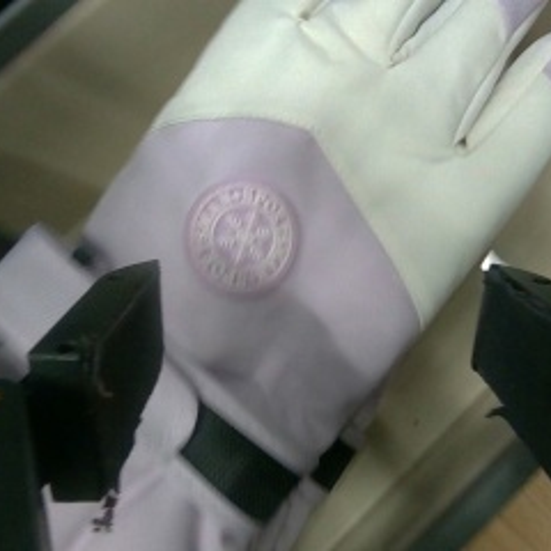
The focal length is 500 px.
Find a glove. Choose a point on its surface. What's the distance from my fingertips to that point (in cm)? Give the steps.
Where the fingertips would meet: pixel (309, 304), depth ~ 11.2 cm
Glove: pixel (350, 143), depth ~ 13.1 cm
Forward = object depth - fingertip depth = 13.1 - 11.2 = 1.9 cm
Right of the fingertips ~ 1.2 cm
Down from the fingertips ~ -4.1 cm
Total distance = sqrt(forward**2 + right**2 + down**2) = sqrt(1.9**2 + 1.2**2 + (-4.1)**2) = 4.7 cm
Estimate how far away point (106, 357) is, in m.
0.072
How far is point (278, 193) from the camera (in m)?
0.129
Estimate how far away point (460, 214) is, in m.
0.126
